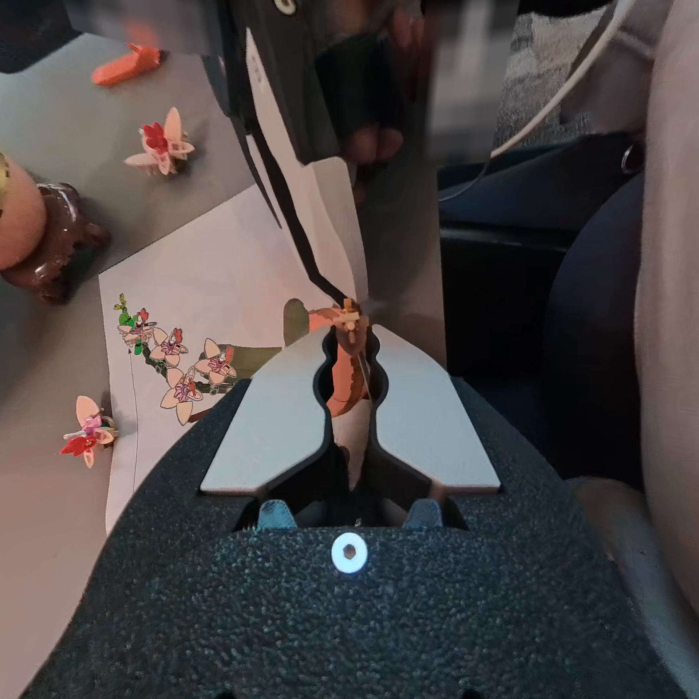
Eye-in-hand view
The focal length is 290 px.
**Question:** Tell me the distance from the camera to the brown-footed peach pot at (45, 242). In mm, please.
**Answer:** 198 millimetres

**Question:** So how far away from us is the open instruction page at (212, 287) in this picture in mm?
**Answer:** 185 millimetres

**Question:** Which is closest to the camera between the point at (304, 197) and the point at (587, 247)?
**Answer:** the point at (304, 197)

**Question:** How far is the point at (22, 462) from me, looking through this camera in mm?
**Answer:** 211 millimetres

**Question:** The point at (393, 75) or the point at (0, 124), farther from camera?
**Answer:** the point at (0, 124)

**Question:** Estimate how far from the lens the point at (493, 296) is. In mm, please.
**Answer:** 238 millimetres

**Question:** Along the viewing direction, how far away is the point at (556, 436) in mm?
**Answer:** 205 millimetres

